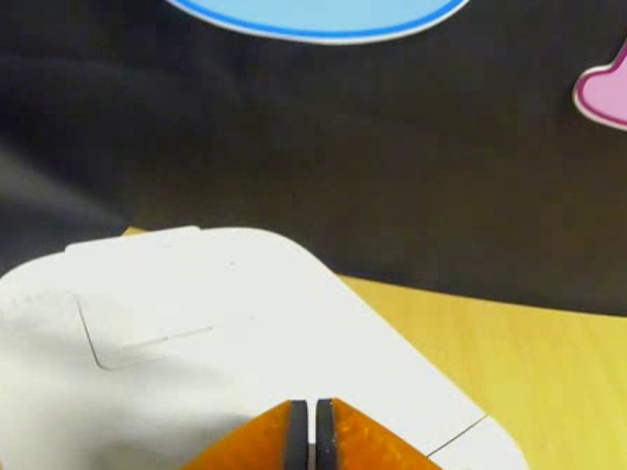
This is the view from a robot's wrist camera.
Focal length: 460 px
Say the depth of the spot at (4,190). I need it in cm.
47.6 centimeters
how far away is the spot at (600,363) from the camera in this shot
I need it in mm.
500 millimeters
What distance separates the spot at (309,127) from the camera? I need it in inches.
15.3 inches
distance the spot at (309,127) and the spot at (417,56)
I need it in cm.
12.0 centimeters
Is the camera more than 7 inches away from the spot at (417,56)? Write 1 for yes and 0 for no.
1
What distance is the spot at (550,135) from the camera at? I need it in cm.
36.5 centimeters
